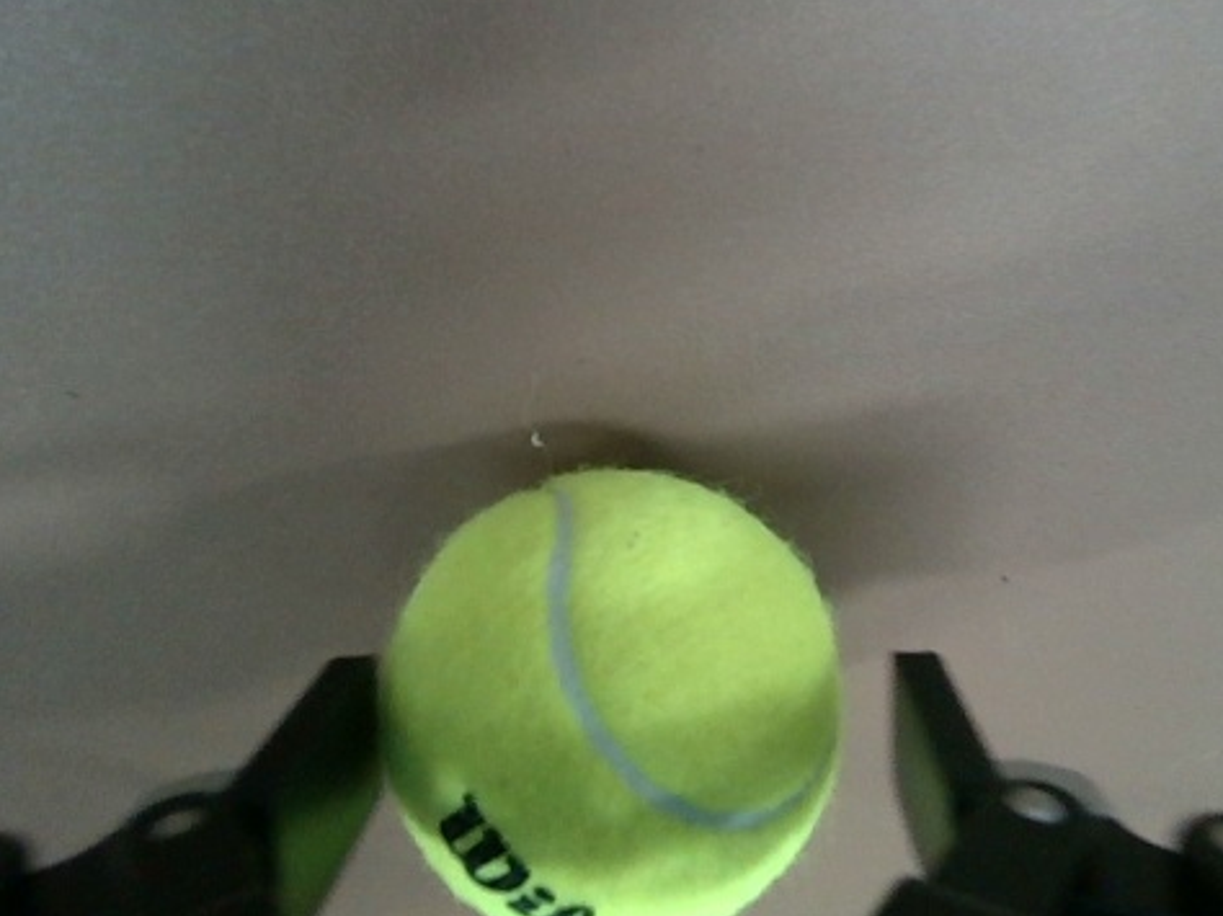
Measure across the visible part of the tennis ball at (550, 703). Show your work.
Physical size ≈ 6.3 cm
Endpoints: (380, 703), (839, 703)
Size in the image = 839 - 380 = 459 px
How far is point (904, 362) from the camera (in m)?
0.163
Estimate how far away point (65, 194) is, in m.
0.138
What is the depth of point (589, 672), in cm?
12.3
